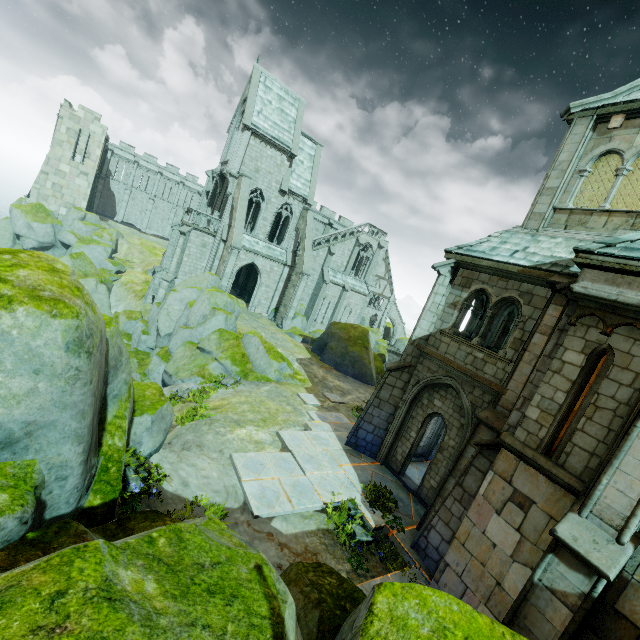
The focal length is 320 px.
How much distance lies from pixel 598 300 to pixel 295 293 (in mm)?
25044

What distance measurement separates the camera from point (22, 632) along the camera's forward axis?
142 cm

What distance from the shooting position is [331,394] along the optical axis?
1819 cm

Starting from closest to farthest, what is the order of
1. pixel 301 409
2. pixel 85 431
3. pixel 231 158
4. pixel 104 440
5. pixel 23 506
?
pixel 23 506, pixel 85 431, pixel 104 440, pixel 301 409, pixel 231 158

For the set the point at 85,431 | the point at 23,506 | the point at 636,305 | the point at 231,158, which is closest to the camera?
the point at 23,506

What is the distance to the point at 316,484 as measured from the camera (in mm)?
9859

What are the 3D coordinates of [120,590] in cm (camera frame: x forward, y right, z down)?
(184, -115, 156)

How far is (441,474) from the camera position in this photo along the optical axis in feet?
35.1

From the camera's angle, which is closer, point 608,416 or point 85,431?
point 85,431

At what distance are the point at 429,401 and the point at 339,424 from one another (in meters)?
4.56

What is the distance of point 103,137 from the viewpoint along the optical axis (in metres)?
41.0

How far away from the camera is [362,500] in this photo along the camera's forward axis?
32.7 feet

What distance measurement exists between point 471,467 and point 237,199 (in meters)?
26.2

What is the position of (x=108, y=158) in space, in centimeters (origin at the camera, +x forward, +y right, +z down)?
(5166, -3414, -2607)

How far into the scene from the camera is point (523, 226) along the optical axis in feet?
36.1

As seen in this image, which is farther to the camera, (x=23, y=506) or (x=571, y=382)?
(x=571, y=382)

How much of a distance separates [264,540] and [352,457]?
5.30 meters

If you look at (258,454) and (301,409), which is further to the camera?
(301,409)

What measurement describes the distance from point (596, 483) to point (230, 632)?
6.08 m

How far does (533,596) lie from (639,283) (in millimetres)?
5768

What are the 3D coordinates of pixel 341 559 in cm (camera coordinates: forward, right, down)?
(787, 53, 589)

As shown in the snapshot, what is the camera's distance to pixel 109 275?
31.3 meters

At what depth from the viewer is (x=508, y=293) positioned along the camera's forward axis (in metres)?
10.0
